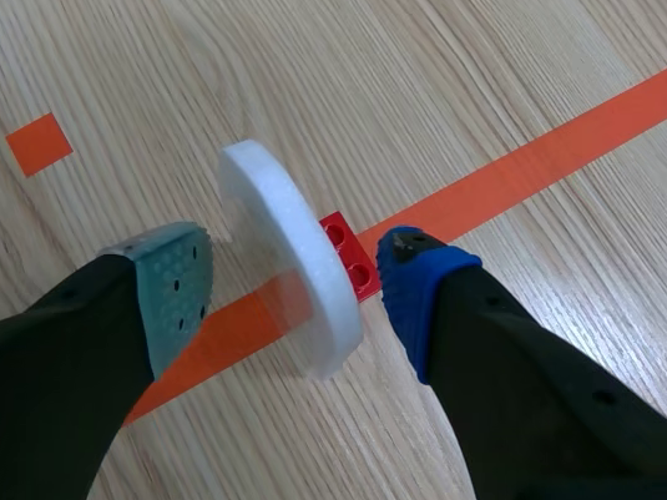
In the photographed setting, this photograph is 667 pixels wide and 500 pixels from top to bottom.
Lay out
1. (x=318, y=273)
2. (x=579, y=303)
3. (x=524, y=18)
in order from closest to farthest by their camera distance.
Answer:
(x=318, y=273) → (x=579, y=303) → (x=524, y=18)

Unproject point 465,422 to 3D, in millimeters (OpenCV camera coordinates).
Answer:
(29, 38, 109)

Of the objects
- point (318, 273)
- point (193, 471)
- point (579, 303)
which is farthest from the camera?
point (579, 303)

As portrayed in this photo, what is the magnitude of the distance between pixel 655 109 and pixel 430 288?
0.18 metres

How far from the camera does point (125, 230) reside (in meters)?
0.19

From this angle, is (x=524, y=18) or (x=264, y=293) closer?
(x=264, y=293)

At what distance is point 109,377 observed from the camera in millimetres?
107

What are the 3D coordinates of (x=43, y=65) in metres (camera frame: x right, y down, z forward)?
(-0.122, -0.078, 0.202)

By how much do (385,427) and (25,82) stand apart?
0.20 meters

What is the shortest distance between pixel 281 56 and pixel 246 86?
0.02 meters

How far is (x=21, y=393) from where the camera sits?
8.1 centimetres

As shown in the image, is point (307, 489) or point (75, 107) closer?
point (307, 489)

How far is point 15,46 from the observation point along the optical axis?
203mm

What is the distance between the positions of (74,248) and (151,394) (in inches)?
2.49

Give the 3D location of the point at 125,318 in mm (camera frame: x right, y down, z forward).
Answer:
(-48, 16, 112)

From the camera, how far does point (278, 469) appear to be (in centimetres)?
17.7

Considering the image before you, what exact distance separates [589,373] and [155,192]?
0.17 meters

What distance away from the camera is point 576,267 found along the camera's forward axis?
0.656 feet

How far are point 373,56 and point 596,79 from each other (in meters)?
0.10

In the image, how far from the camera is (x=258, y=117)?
0.670ft

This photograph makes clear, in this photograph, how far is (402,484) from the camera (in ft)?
0.58

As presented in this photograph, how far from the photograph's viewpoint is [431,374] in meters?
0.13

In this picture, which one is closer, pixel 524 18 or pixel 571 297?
pixel 571 297
